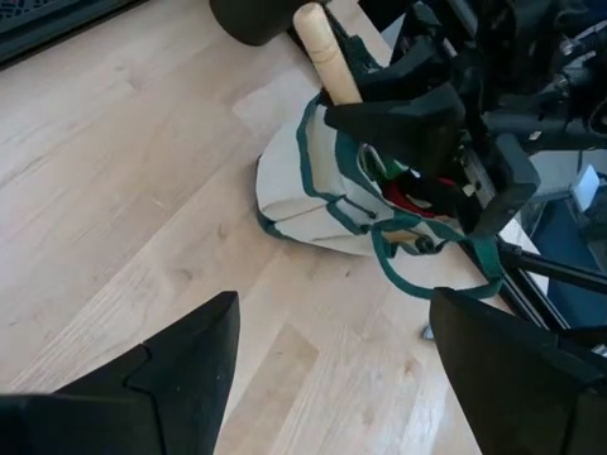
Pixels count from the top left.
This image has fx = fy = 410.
Please compare pixel 347,68 and pixel 71,271 and say which is nearer to the camera. Answer: pixel 347,68
Report the depth value at pixel 601,97. Answer: around 0.247 m
hey which is further back, pixel 376,142 or pixel 414,23 Answer: pixel 414,23
Using depth, how far is pixel 414,387 from pixel 601,97? Answer: around 0.339 m
Guess how far pixel 414,387 is from the lens. Answer: around 0.460 m
Report the point-to-point distance between pixel 347,68 and pixel 376,142. Answer: around 0.049 m
distance camera pixel 254,357 Answer: around 0.350 m
For the log: distance between pixel 71,271 and pixel 414,23? Answer: around 0.304 m
